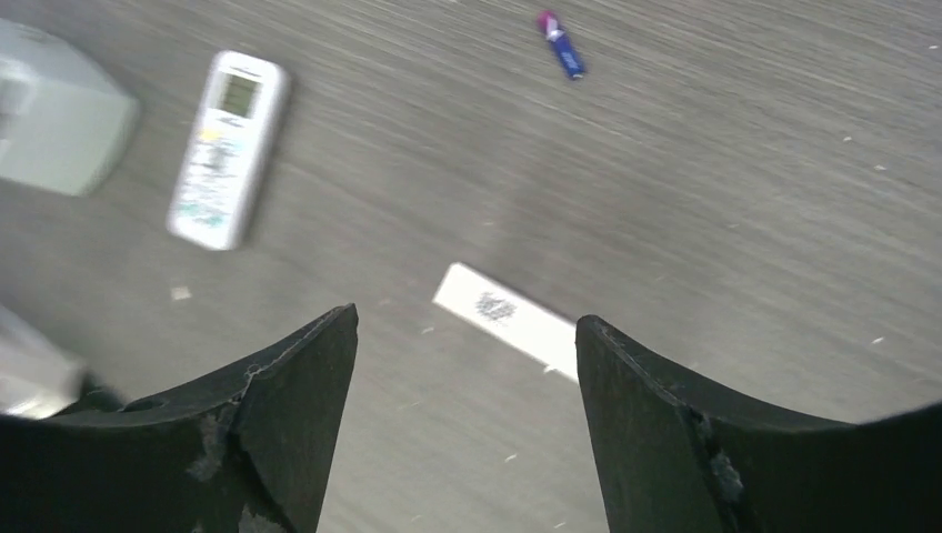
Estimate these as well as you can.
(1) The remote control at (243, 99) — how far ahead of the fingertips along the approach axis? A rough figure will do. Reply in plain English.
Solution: 20 centimetres or so.
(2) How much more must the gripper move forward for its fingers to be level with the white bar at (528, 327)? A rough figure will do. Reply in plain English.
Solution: Approx. 8 centimetres.
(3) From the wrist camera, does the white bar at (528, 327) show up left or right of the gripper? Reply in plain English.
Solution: From what I can see, right.
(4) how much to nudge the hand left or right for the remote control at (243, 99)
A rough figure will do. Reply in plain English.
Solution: Best guess: 15 centimetres to the left.
